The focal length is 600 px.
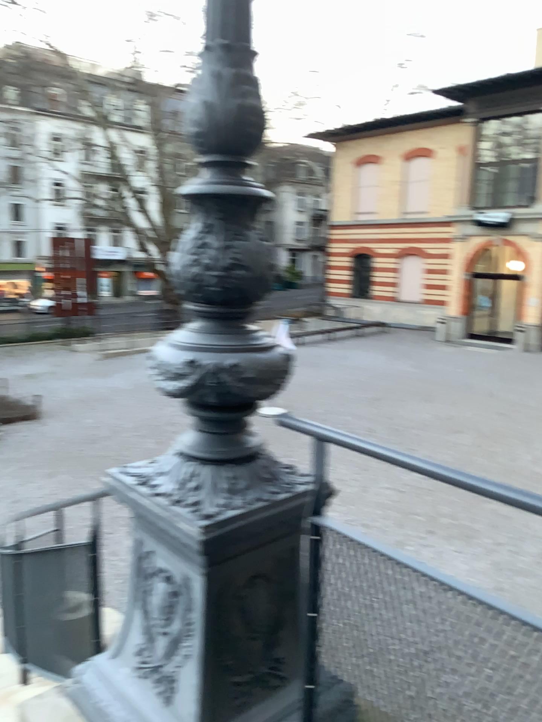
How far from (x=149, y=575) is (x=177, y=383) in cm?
58

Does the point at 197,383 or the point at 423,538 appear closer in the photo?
the point at 423,538

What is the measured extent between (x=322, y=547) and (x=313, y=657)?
288mm

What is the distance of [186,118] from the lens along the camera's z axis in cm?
145

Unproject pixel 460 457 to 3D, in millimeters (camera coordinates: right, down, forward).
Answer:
(374, 204, 1170)

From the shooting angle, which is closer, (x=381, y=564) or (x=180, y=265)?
(x=381, y=564)

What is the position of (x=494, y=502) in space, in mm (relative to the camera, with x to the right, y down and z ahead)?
(411, 273, 1092)

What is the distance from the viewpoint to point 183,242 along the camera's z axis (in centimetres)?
149

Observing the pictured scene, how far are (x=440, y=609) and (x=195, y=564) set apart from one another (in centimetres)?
60

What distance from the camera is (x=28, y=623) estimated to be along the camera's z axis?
280 centimetres

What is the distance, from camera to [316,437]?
4.62ft

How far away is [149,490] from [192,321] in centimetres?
46

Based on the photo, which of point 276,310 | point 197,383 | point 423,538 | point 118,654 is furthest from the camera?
point 118,654

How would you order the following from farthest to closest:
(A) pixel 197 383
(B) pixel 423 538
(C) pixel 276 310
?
(C) pixel 276 310
(A) pixel 197 383
(B) pixel 423 538

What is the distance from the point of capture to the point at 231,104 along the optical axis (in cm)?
146

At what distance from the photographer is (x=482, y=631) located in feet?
3.58

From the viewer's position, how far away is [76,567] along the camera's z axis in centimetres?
264

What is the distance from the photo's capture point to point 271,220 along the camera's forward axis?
151 centimetres

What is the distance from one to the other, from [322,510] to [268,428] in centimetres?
28

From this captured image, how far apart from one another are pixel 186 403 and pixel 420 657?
783mm

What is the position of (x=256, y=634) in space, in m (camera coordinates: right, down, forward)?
(-0.04, 0.77, 1.62)

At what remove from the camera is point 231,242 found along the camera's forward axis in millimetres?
1487
